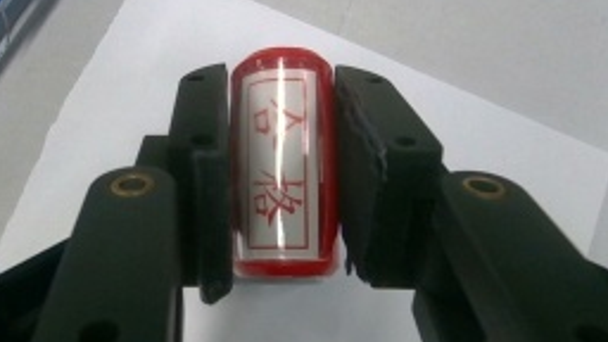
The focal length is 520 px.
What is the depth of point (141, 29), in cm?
15.3
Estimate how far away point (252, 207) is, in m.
0.10
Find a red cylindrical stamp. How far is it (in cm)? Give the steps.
Pixel: (281, 81)
Endpoints: (279, 48), (287, 276)
Apparent size = sqrt((287 - 279)**2 + (276 - 48)**2) = 228 px
Physical size ~ 4.7 cm
Depth = focal length * physical size / apparent size = 520 * 4.7 / 228 = 10.7 cm
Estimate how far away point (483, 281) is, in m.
0.07
